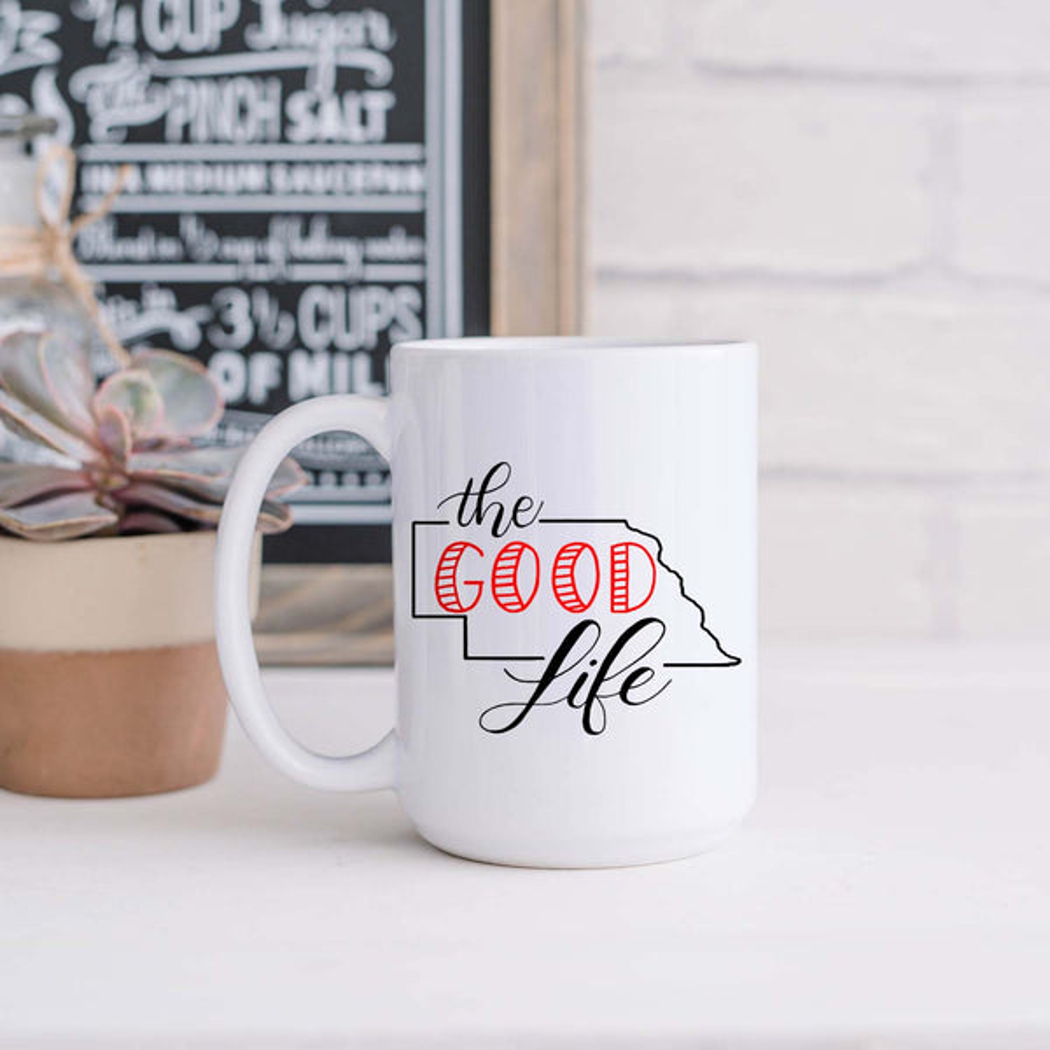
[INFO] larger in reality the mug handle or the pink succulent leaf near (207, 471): the mug handle
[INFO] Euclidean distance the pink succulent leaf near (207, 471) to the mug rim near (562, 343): 0.097 metres
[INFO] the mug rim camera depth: 0.568 metres
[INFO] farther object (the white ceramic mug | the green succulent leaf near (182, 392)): the green succulent leaf
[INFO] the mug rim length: 0.087 metres
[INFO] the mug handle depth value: 0.541 metres
